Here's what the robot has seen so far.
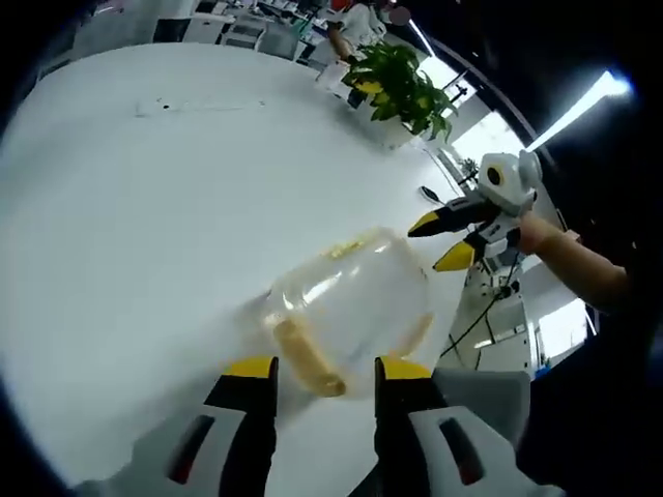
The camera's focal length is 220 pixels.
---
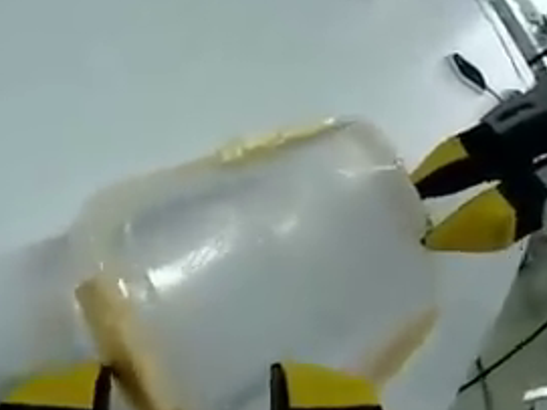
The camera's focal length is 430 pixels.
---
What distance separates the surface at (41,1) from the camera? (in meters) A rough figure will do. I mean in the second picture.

0.20

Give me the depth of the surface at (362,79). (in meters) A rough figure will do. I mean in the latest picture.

0.40

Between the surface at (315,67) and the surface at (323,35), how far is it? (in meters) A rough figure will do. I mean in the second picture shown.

0.06

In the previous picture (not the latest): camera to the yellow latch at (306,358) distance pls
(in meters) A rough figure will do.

0.13

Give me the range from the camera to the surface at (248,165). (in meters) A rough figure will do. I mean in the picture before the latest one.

0.27

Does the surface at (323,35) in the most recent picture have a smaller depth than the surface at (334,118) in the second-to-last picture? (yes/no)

Yes

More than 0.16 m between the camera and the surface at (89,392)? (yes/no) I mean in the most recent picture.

No

